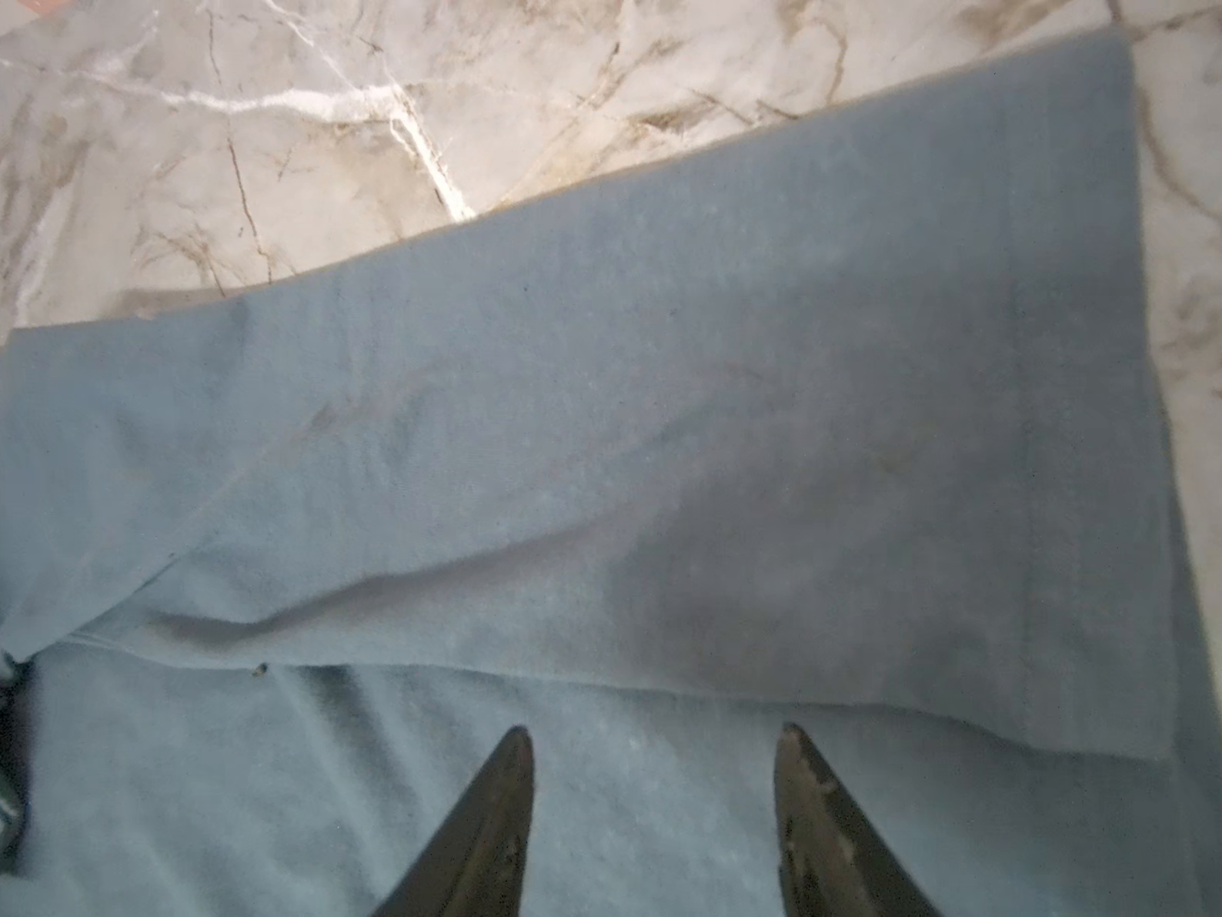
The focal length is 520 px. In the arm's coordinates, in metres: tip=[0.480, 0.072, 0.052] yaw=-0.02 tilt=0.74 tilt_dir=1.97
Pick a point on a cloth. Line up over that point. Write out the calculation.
Cloth: at (699, 453)
Where the gripper would land: (695, 709)
Gap right in the image ≈ 0.003 m
Gap up in the image ≈ 0.058 m
Image right, in the arm's axes = (cos(yaw), sin(yaw)) = (cos(-0.02), sin(-0.02)) = (1.000, -0.020)
Image up, in the arm's axes = (-sin(yaw), cos(yaw)) = (0.020, 1.000)
Move = gap right × image right + gap up × image up = 0.003 × (1.000, -0.020) + 0.058 × (0.020, 1.000) = (0.004, 0.058) m
Target = tip + move = (0.480, 0.072) + (0.004, 0.058) = (0.484, 0.130) m
Length of the move = √(0.004² + 0.058²) = 0.058 m
Already lined up (within 0.02 m)? 0.058 ≥ 0.02, so no
